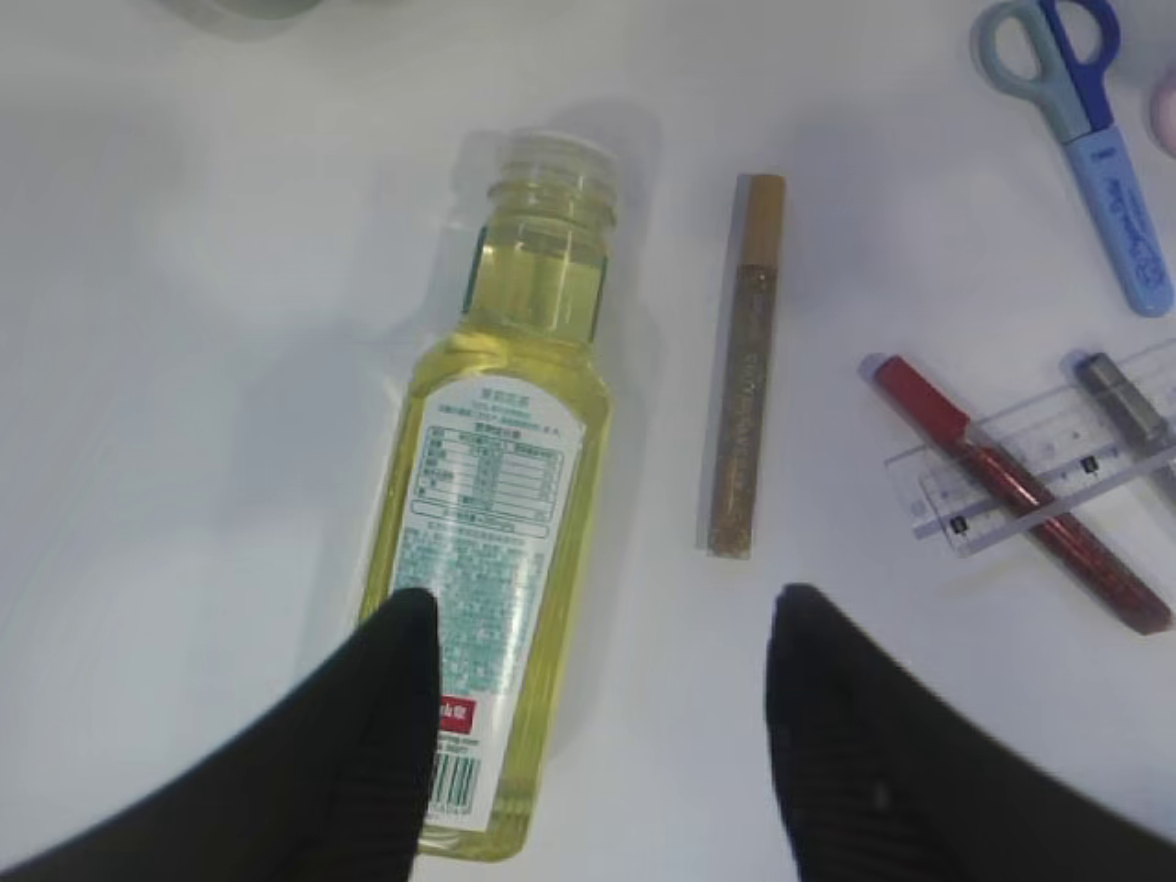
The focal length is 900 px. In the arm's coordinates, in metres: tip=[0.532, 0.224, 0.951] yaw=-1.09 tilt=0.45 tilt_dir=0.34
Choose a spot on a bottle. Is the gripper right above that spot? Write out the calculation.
Bottle: pixel (504, 421)
Spot straight below the gripper: (567, 562)
Error right in the image ≈ -0.018 m
Error up in the image ≈ 0.037 m
Image right, in the arm's axes = (cos(yaw), sin(yaw)) = (cos(-1.09), sin(-1.09)) = (0.462, -0.887)
Image up, in the arm's axes = (-sin(yaw), cos(yaw)) = (0.887, 0.462)
Move = error right · image right + error up · image up = -0.018 · (0.462, -0.887) + 0.037 · (0.887, 0.462) = (0.025, 0.033) m
New position = tip + move = (0.532, 0.224) + (0.025, 0.033) = (0.557, 0.257) m
Distance to move = √(0.025² + 0.033²) = 0.041 m
Lined up (within 0.02 m)? 0.041 ≥ 0.02, so no
